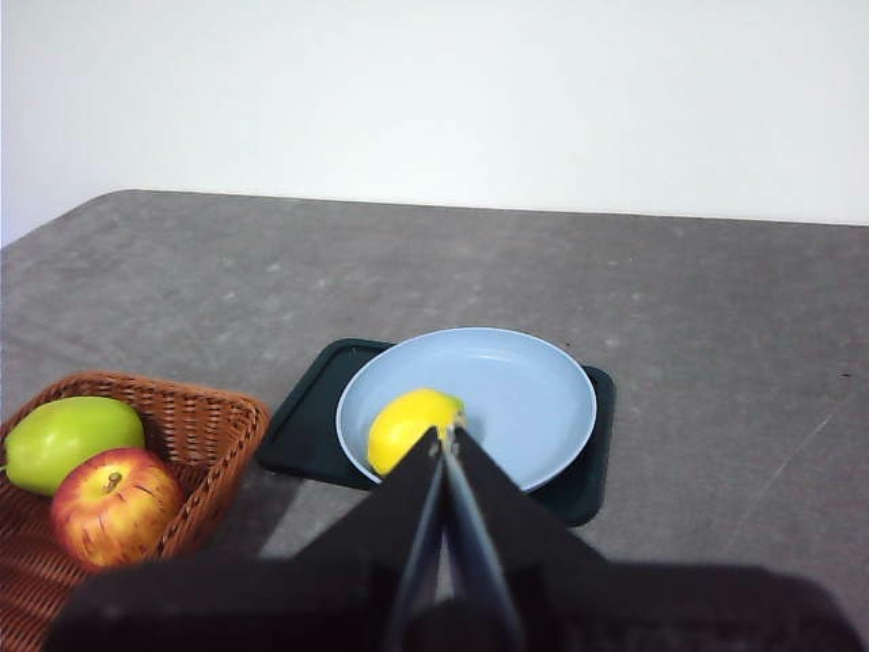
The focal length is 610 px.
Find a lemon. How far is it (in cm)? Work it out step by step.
Location: (402, 421)
Edge pixels: (368, 450), (451, 397)
Apparent span = √((451 - 368)² + (450 - 397)²) = 98 px
Real span ≈ 6.9 cm
Depth = focal length × real span / apparent span = 610 × 6.9 / 98 = 42.9 cm
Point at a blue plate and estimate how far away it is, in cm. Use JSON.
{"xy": [526, 393], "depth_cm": 50.2}
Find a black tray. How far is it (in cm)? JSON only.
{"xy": [300, 444], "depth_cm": 48.1}
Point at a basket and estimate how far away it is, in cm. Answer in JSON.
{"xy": [207, 431], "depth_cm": 45.6}
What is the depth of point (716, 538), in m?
0.391
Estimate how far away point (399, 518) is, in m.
0.090
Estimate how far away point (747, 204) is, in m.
0.732
